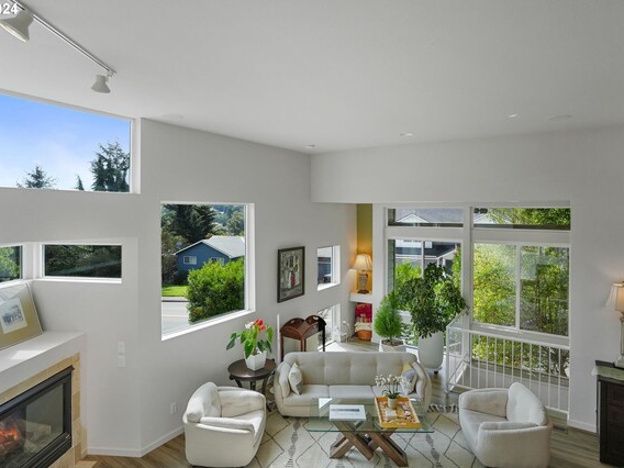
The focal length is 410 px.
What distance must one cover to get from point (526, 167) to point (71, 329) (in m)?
5.45

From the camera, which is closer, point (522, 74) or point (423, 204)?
point (522, 74)

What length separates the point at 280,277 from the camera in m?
5.99

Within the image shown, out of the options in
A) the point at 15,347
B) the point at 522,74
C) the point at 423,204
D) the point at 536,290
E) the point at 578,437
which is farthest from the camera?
the point at 423,204

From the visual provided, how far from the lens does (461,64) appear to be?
2.58m

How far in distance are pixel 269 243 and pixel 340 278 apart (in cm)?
224

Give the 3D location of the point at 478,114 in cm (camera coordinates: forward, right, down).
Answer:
(393, 162, -116)

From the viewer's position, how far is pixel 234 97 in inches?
133

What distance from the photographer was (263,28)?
2.10 metres

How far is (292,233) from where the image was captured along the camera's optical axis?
636 centimetres

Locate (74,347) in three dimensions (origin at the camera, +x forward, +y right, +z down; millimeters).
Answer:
(4081, -2357, 1128)

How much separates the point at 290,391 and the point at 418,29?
13.5 feet

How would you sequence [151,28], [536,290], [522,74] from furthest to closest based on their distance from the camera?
[536,290] > [522,74] > [151,28]

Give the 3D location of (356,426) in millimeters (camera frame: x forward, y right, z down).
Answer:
(3951, 434, 1876)

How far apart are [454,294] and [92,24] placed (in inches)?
217

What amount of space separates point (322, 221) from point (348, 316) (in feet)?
6.90

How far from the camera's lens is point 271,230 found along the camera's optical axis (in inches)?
233

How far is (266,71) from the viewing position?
9.09 ft

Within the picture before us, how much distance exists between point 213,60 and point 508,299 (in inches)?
208

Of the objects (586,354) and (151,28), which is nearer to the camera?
(151,28)

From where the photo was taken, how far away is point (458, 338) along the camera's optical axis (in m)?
6.34

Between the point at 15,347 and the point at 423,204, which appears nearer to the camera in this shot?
the point at 15,347

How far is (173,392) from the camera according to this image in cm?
452
